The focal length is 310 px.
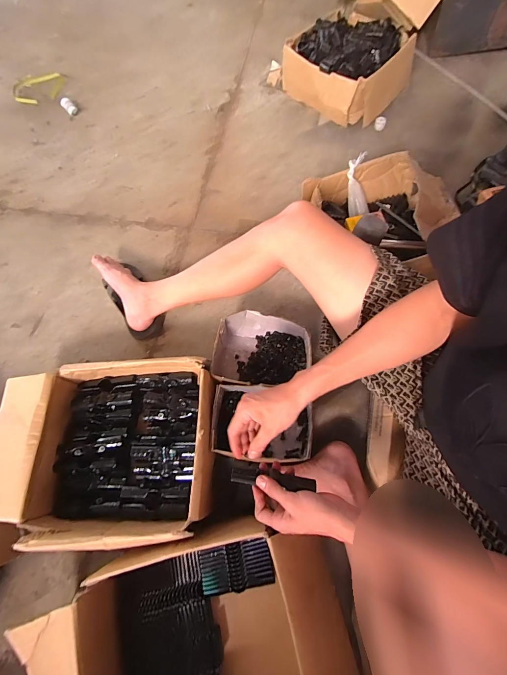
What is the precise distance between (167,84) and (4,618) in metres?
1.578

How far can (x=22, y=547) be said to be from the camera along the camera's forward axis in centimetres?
52.8

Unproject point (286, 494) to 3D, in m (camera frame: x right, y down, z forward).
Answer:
(0.045, 0.218, 0.437)

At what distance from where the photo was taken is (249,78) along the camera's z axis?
1155 millimetres

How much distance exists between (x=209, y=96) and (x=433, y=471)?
1.319 m

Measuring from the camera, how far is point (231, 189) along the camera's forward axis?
972 millimetres

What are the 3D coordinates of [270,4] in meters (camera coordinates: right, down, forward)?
(0.073, -1.403, 1.324)

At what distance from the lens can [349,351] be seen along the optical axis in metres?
0.444

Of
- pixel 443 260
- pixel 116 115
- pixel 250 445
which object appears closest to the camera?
pixel 443 260

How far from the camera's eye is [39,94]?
1.168m

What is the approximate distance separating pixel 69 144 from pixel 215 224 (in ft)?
2.094

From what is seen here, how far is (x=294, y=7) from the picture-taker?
1.308 metres

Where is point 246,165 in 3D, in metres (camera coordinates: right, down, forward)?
(-0.021, -0.545, 0.996)

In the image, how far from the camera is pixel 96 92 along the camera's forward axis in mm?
1174

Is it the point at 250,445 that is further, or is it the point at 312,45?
the point at 312,45

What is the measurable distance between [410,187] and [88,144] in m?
1.045

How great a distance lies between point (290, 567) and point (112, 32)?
191.0cm

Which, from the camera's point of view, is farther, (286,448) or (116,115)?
(116,115)

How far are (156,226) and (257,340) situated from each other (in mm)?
474

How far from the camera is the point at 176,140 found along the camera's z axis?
3.472 ft

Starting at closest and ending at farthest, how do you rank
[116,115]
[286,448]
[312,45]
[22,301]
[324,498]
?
1. [324,498]
2. [286,448]
3. [22,301]
4. [312,45]
5. [116,115]

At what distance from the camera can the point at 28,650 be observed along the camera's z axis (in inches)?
20.41

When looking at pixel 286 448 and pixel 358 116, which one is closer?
pixel 286 448
